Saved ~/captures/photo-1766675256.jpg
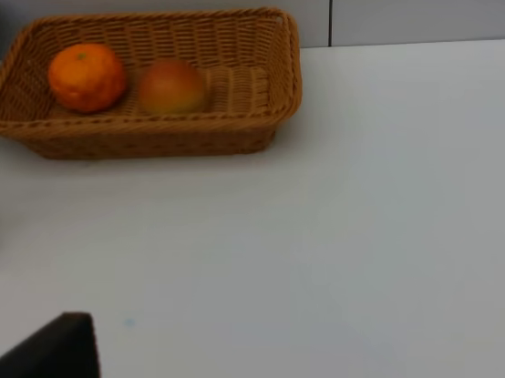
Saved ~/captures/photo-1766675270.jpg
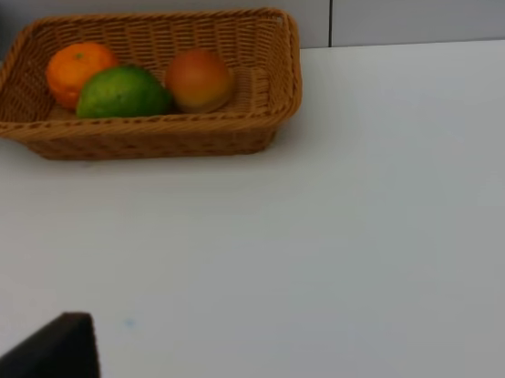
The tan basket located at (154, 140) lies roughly 15.7 inches from the fingertips.
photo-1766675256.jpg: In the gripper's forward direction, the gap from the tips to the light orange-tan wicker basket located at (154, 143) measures 14.9 inches.
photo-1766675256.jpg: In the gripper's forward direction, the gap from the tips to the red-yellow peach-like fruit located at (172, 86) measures 16.2 inches.
